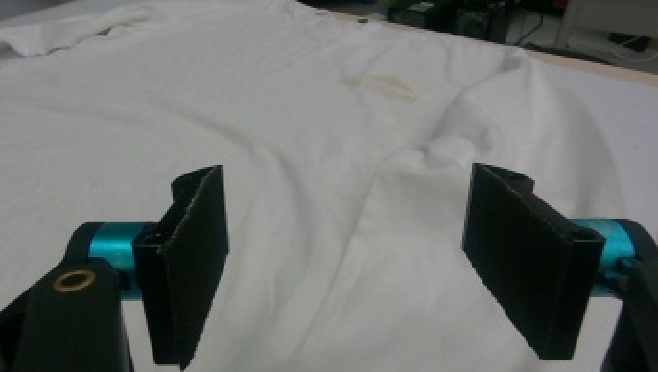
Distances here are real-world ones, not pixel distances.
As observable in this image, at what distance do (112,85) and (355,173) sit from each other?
27.8cm

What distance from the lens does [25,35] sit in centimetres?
50.5

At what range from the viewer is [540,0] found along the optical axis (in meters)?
2.376

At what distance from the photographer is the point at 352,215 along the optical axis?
24.6 cm

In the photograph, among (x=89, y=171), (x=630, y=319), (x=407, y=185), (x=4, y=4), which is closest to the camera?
(x=630, y=319)

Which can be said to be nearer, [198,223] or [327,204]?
[198,223]

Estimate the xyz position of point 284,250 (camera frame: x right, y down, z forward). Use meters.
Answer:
(-0.024, 0.035, 0.227)

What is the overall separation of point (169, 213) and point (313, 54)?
0.395 m

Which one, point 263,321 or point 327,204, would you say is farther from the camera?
point 327,204

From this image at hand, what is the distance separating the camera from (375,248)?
0.732 ft

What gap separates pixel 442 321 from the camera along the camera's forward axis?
7.68 inches

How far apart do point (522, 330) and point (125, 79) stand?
1.413 ft

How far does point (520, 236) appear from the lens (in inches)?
3.42

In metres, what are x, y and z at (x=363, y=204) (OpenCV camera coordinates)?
(0.020, 0.011, 0.255)

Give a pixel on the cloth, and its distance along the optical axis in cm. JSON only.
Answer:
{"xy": [302, 112], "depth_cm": 35.1}

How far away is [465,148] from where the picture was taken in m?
0.267

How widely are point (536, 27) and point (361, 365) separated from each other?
2.362 meters

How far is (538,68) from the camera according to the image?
1.219 feet
